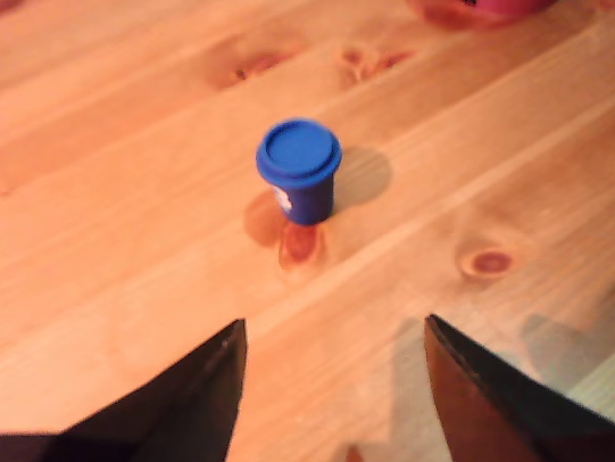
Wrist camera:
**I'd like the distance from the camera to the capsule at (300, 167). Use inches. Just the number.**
8.3

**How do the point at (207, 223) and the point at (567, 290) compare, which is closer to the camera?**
point at (567, 290)

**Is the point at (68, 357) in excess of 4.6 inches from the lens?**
yes

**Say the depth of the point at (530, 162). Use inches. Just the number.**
9.9

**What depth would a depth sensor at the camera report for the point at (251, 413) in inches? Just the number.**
7.8

